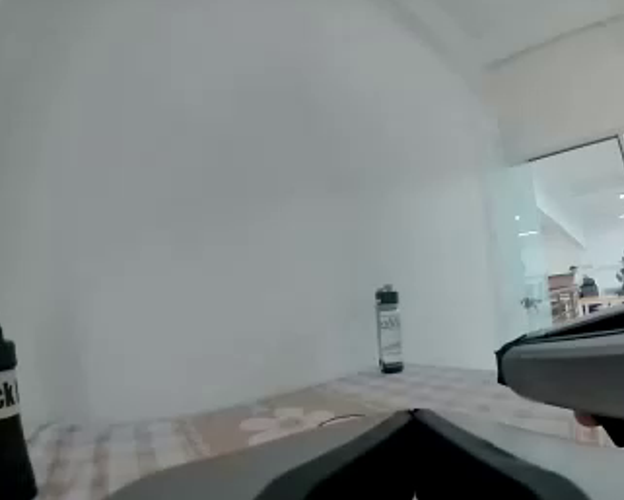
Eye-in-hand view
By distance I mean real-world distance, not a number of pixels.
- spatial distance the spot at pixel 469,310 to the spot at pixel 269,90: 1.25 m
- spatial distance the spot at pixel 599,72 to the spot at pixel 597,84: 0.12 m
- spatial distance the spot at pixel 547,45 to the spot at pixel 166,427: 3.57 m
- the spot at pixel 599,72 distance from lens: 1.51 m
- closer: the spot at pixel 547,45 or the spot at pixel 469,310: the spot at pixel 469,310
